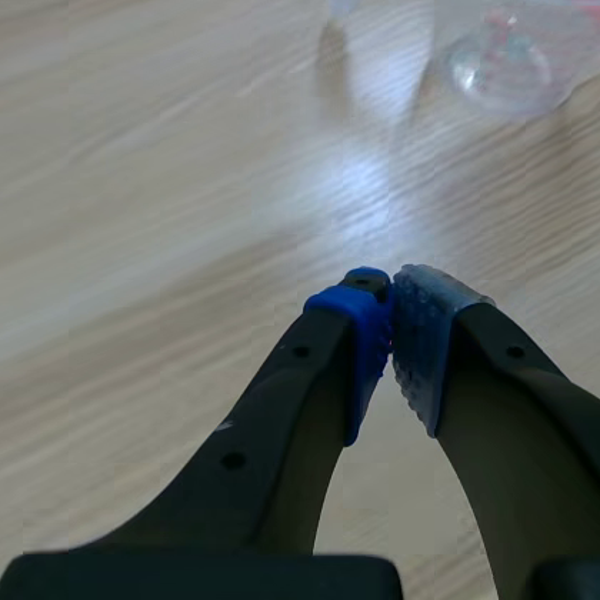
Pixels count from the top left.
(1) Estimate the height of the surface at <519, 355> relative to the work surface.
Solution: ~14.6 centimeters
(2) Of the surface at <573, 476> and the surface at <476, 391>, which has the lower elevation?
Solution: the surface at <476, 391>
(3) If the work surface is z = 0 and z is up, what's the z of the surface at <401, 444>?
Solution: ~0.0 centimeters
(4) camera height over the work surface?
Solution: ~23.3 centimeters
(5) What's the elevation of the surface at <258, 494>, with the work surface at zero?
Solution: ~16.6 centimeters
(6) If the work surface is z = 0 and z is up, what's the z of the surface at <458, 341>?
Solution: ~13.8 centimeters
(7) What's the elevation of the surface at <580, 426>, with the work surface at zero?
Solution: ~16.2 centimeters
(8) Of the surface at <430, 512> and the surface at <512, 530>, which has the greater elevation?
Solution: the surface at <512, 530>
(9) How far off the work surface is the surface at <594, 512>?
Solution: ~16.5 centimeters
